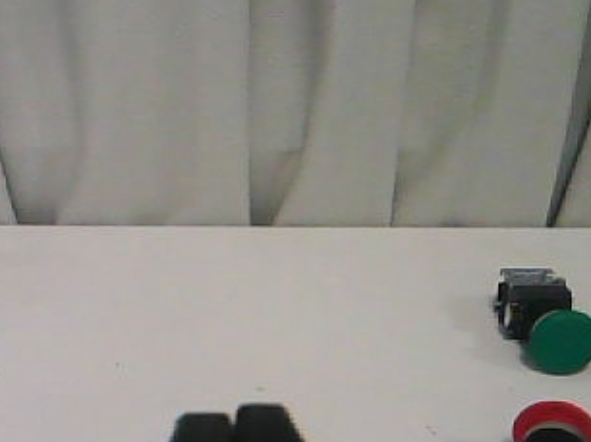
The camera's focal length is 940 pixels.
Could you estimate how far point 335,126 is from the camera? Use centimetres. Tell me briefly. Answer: Looks like 64.9cm.
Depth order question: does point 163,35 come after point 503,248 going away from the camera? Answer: no
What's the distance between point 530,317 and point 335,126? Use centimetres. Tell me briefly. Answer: They're about 18.4cm apart.
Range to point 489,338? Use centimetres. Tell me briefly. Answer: Estimated at 61.8cm.
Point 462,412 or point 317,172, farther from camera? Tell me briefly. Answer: Point 317,172, I'd say.
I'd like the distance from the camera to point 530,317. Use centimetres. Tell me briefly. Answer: Its depth is about 57.1cm.
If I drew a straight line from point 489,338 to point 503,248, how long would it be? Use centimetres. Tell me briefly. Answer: Roughly 11.8cm in a straight line.
